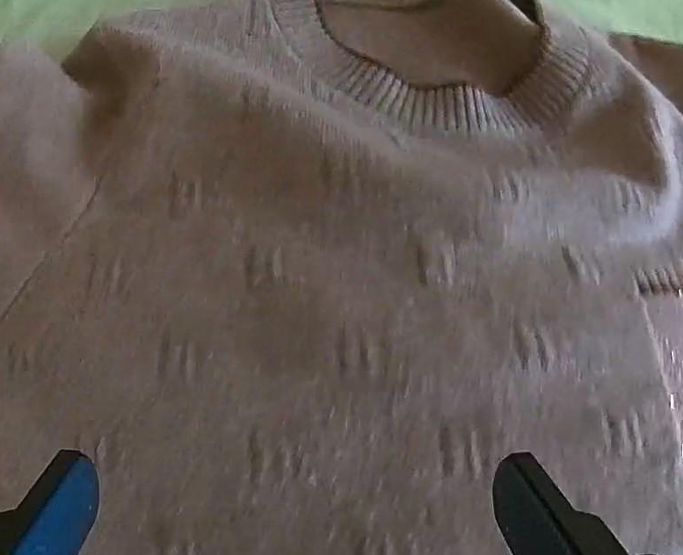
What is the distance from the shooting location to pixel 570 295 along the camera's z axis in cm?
20.8

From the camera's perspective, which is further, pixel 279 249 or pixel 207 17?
pixel 207 17

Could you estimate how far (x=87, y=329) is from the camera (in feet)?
0.639

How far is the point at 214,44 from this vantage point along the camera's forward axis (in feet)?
0.823

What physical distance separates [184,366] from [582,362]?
0.152 metres

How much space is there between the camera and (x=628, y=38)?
10.86 inches

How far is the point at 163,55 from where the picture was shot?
230mm

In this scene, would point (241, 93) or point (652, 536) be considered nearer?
point (652, 536)

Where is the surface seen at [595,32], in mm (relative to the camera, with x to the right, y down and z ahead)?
(142, -136, 256)

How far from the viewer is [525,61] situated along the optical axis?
0.824 feet

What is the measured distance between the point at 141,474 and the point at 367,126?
16.9 centimetres

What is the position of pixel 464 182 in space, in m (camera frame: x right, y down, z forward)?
(0.051, -0.040, 0.220)

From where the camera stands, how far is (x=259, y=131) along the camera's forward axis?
22.3 cm

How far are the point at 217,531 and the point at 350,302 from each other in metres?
0.095

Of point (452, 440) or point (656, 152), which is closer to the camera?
point (452, 440)

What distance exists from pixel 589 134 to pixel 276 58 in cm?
15.8

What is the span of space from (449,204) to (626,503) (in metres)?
0.136

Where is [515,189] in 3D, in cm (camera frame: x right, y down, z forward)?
(7.4, -3.8, 22.2)

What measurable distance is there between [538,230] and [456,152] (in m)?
0.049

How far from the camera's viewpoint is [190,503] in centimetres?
16.7

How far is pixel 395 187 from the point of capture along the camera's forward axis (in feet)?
0.704
